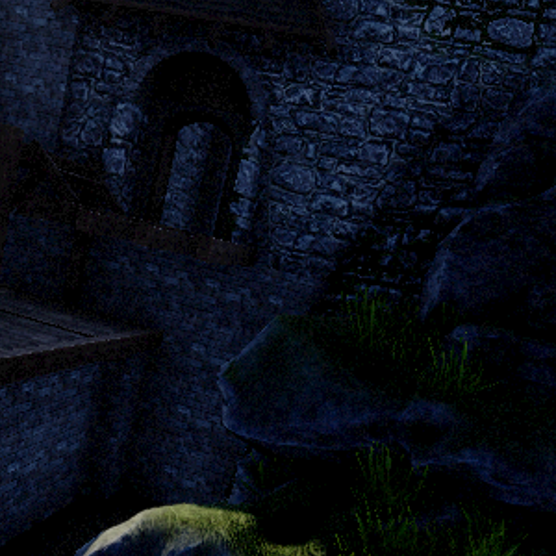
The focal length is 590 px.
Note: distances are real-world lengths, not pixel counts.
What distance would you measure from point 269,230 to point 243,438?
243 inches

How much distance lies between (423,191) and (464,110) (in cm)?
183

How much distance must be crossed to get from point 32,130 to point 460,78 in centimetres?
962

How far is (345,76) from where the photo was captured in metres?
12.9

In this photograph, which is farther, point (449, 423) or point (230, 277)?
point (230, 277)

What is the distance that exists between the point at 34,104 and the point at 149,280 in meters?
5.00

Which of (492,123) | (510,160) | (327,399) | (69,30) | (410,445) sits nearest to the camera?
(410,445)

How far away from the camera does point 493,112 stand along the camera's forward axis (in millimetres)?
12293

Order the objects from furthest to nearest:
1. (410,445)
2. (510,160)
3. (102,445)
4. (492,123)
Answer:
(102,445), (492,123), (510,160), (410,445)

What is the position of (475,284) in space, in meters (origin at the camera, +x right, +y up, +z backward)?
(3.02, -0.15, -9.25)

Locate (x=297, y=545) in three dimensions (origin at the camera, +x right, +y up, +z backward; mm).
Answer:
(217, -2985, -6274)

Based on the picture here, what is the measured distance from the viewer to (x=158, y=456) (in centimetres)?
1355

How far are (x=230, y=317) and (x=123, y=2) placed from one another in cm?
695

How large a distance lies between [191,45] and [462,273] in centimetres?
801

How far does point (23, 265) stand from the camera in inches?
567

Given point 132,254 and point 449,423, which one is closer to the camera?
point 449,423

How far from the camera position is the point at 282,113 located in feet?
43.3

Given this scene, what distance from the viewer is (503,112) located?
12258 millimetres

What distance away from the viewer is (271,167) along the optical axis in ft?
43.4

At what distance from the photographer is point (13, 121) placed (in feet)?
47.5

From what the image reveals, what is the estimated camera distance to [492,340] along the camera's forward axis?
825 centimetres

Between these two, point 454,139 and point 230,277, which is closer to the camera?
point 454,139

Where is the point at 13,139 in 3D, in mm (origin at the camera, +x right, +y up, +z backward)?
(-4701, 2389, -10774)
